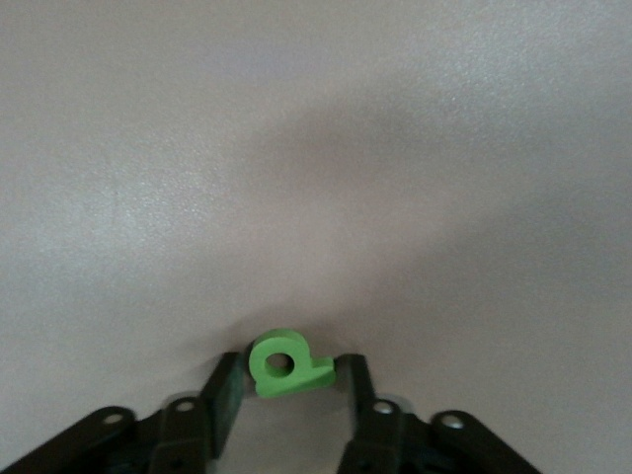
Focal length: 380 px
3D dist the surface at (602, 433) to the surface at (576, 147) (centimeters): 12.3
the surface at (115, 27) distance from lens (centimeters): 13.4
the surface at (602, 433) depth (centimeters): 16.5
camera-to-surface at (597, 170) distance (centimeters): 14.6
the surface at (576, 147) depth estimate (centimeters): 14.4
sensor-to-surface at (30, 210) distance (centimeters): 14.4
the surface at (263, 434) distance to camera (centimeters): 16.1
